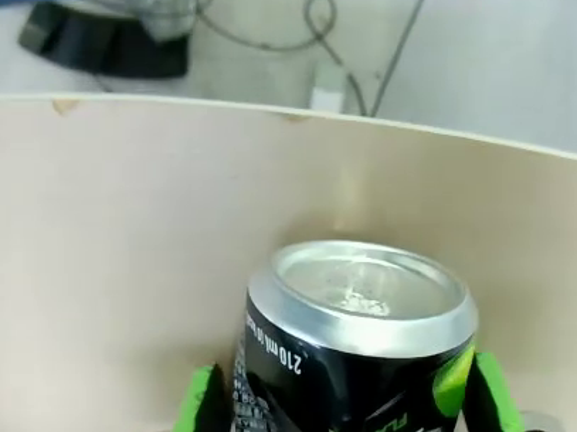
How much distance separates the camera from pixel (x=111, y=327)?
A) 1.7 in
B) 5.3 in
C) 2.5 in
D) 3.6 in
B)
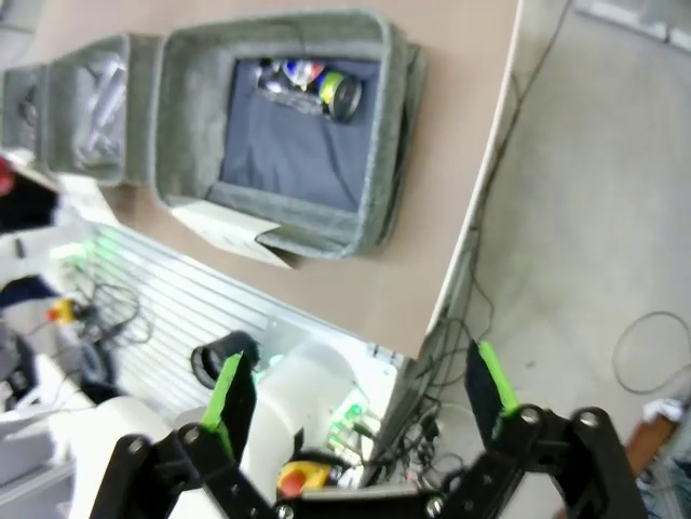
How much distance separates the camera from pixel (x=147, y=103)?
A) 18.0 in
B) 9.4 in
A)
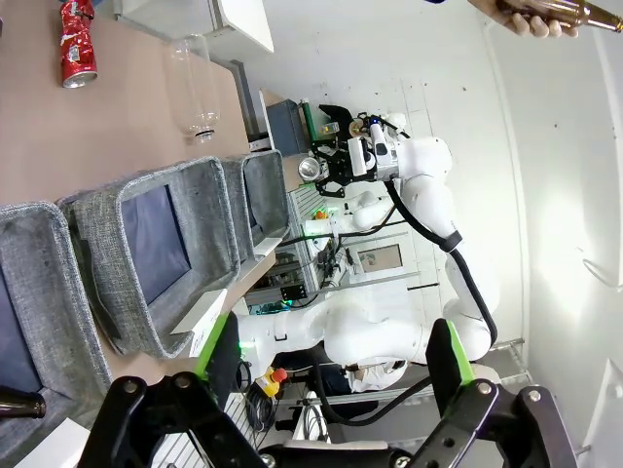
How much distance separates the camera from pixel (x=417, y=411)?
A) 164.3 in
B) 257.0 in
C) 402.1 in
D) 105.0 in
D)
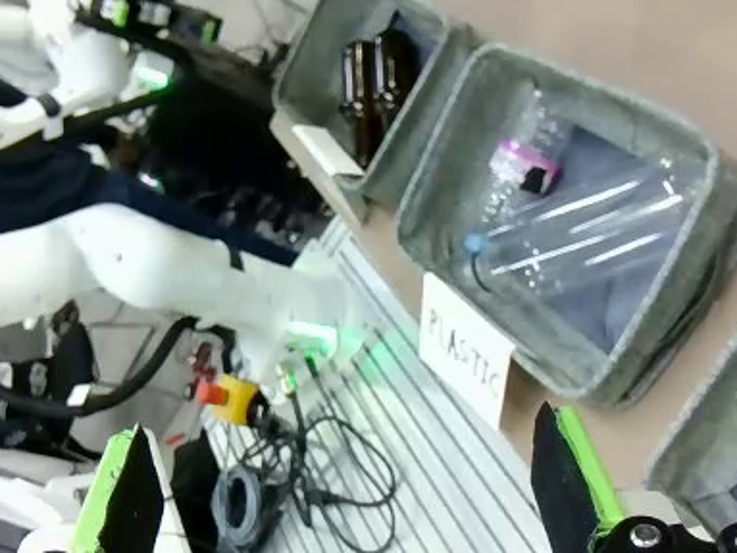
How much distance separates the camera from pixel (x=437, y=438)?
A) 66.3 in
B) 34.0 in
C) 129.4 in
B)
